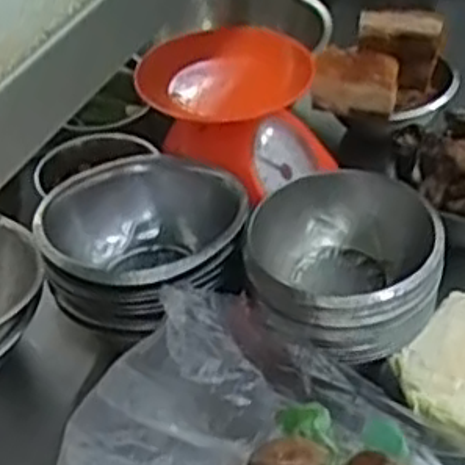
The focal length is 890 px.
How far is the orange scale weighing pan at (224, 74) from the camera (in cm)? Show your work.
Opposite edges: (134, 84), (314, 66)
Real span ≈ 17.4 cm
Span in the image = √((314 - 134)² + (84 - 66)²) = 181 px
Depth = focal length × real span / span in the image = 890 × 17.4 / 181 = 85.6 cm
